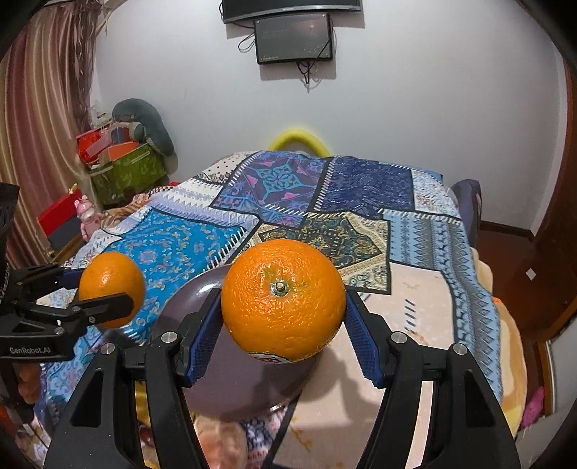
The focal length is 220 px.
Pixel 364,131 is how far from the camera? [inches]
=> The depth is 42.4 in.
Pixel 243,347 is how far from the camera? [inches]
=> The depth is 3.6 in.
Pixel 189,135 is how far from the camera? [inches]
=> The depth is 51.7 in.
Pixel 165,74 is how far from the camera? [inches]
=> The depth is 41.0 in.
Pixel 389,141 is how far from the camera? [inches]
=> The depth is 42.1 in.
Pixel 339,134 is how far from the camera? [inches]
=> The depth is 44.4 in.
